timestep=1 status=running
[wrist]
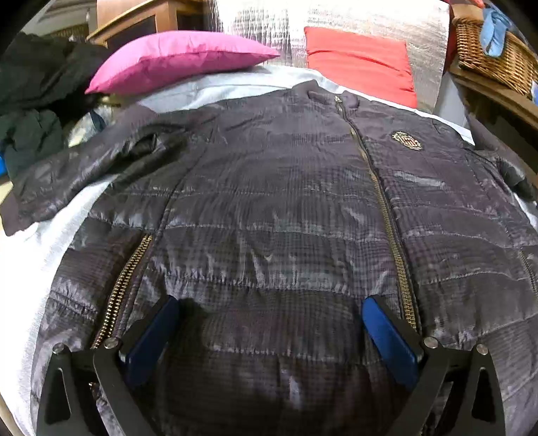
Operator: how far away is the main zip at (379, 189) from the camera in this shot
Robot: 15.0 cm
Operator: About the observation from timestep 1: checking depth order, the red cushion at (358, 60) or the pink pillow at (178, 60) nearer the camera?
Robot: the pink pillow
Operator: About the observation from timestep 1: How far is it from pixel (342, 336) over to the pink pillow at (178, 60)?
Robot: 50.5 cm
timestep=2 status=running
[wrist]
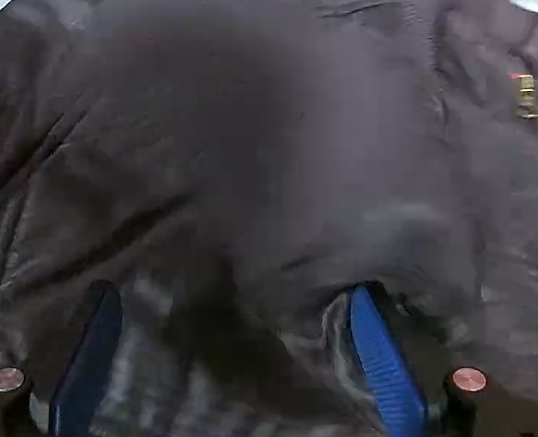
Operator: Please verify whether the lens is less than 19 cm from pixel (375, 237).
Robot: yep
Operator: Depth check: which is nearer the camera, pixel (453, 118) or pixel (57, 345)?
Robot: pixel (57, 345)
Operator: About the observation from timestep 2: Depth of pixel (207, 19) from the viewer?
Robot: 15.7 cm
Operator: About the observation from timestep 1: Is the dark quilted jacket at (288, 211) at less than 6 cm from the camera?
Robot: nope
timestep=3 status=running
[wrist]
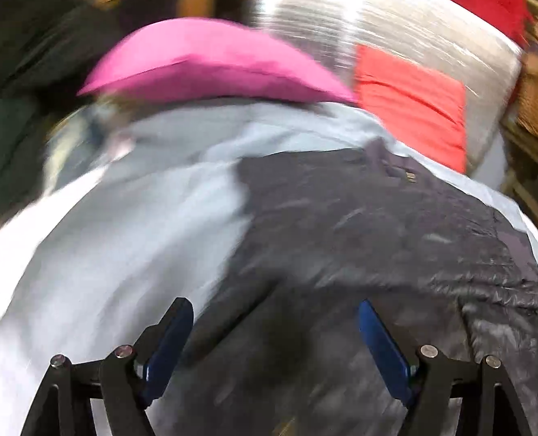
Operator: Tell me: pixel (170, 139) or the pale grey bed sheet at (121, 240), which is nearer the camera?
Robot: the pale grey bed sheet at (121, 240)
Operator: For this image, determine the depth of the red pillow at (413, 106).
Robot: 61.1 cm
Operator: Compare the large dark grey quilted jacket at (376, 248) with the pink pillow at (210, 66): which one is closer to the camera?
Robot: the large dark grey quilted jacket
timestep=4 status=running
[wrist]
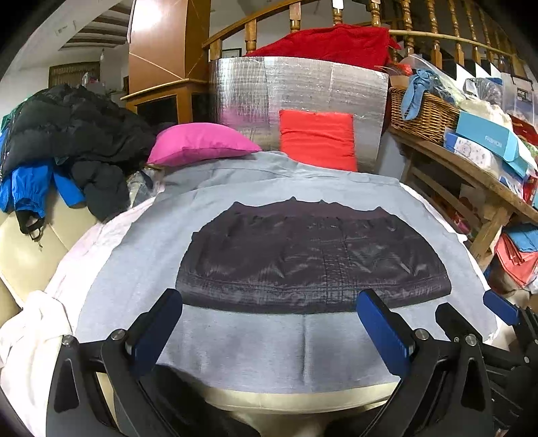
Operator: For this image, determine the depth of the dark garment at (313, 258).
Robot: 37.0 cm
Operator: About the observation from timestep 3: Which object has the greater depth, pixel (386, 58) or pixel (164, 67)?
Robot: pixel (386, 58)
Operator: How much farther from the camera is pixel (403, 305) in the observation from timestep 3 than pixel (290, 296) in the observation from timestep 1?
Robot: 9.0 cm
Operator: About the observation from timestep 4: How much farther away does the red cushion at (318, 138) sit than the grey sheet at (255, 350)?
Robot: 67.7 cm
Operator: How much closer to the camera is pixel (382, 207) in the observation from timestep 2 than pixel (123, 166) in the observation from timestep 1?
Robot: 5.1 cm
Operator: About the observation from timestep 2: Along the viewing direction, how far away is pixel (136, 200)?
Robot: 13.1 cm
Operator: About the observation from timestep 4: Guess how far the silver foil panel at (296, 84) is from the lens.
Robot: 88.8 cm
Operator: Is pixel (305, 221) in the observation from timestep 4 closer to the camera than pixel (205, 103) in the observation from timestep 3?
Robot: nope
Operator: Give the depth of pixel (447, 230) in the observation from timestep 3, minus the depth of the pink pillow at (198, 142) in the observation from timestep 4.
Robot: -39.3 cm
